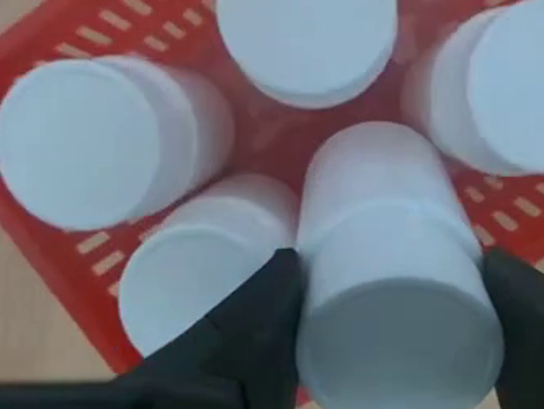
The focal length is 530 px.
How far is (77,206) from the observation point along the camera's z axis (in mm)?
111

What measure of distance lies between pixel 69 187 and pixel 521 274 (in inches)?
3.41

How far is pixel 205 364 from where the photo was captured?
0.211 ft

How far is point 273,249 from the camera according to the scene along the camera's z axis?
11.7cm

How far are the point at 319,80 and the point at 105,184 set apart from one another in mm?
47

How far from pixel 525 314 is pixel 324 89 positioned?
5.6 cm

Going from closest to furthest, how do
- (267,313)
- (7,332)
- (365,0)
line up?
(267,313) → (365,0) → (7,332)

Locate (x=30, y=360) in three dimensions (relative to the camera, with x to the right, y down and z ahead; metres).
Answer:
(-0.088, 0.057, 0.206)

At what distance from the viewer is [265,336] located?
73 millimetres

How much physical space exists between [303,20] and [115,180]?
4.9cm

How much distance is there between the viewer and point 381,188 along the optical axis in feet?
0.339

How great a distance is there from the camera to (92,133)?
107 mm

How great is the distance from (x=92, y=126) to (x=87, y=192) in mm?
13

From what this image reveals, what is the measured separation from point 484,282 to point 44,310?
0.166 m

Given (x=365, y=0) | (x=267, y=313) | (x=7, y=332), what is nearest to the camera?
(x=267, y=313)

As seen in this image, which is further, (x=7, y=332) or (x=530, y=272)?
(x=7, y=332)

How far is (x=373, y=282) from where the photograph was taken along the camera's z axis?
0.264 ft

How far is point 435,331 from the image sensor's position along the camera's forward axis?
0.080m

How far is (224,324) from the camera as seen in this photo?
0.074 metres

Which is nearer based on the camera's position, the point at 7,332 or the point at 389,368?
the point at 389,368

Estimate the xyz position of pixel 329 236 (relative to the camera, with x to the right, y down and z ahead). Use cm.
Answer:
(1.1, 0.6, 9.7)

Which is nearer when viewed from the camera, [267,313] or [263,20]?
[267,313]

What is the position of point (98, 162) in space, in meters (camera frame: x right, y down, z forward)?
(-0.034, -0.008, 0.109)
